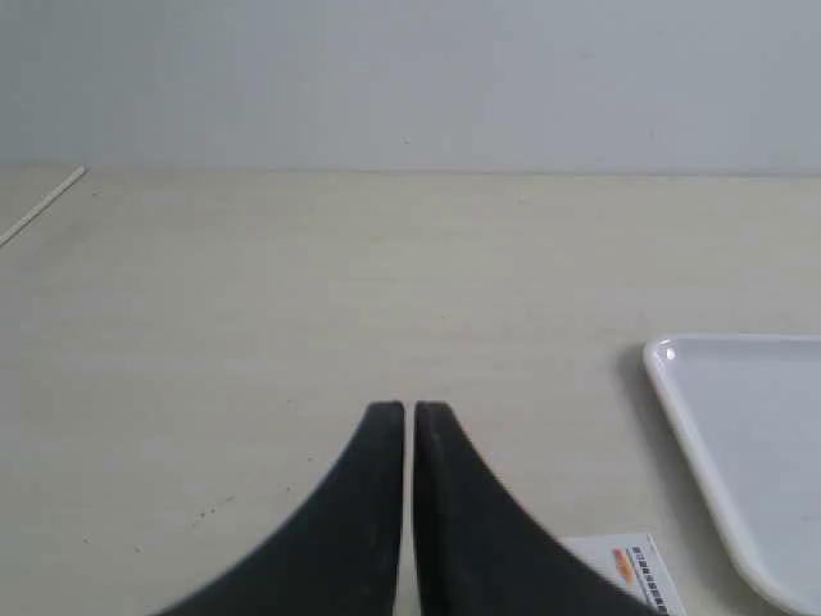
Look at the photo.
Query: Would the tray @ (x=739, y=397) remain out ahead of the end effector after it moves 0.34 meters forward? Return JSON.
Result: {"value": false}
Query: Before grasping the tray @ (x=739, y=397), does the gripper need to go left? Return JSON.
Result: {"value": false}
